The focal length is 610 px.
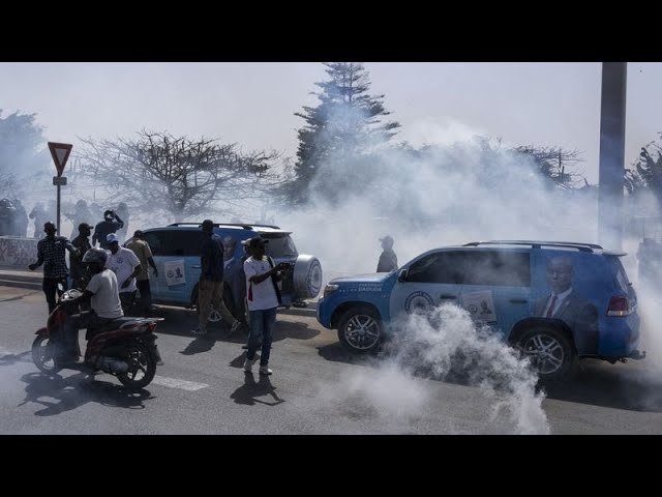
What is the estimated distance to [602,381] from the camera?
23.7 feet

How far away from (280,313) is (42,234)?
12.8 metres

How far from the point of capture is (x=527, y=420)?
5.67 m

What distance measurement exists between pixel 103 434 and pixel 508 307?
15.3ft

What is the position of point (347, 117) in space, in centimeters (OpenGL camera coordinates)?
(81, 662, -3067)

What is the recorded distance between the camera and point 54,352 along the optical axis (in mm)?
6980

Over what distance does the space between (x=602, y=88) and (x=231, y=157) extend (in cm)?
1240

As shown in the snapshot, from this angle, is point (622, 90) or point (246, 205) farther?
point (246, 205)

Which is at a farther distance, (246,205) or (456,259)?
(246,205)

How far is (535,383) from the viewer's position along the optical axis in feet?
22.5

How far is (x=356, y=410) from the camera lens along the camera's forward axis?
588 cm

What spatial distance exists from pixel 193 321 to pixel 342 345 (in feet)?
11.4

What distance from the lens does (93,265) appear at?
665 centimetres

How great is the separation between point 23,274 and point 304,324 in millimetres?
9635

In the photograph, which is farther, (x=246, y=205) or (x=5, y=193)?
(x=5, y=193)

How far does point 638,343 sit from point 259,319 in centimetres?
450

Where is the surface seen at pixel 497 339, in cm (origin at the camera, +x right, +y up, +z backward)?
(201, -110, -736)

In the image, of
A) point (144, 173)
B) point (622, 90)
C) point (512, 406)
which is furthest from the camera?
point (144, 173)

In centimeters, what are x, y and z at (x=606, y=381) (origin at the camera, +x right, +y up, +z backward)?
(328, -158, -721)

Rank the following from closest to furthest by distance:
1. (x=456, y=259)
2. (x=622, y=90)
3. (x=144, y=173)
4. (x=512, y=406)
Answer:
(x=512, y=406) < (x=456, y=259) < (x=622, y=90) < (x=144, y=173)

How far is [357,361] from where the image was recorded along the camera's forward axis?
26.1 feet

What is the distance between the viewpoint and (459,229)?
746 inches

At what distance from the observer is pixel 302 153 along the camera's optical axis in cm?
2884
